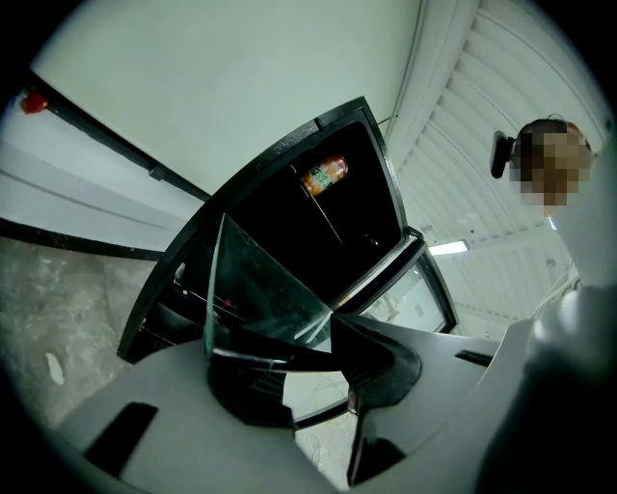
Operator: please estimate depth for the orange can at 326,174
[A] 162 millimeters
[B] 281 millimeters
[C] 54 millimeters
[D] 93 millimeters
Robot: B
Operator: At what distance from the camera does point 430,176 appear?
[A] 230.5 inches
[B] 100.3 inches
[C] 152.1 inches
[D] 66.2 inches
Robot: D
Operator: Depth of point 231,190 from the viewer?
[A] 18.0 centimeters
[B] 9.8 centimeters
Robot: A
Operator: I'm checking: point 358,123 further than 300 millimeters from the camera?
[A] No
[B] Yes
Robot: A
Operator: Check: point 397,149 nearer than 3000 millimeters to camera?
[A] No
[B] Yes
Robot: B
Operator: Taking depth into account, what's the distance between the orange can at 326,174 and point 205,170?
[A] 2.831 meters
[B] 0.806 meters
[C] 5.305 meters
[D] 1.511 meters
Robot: B
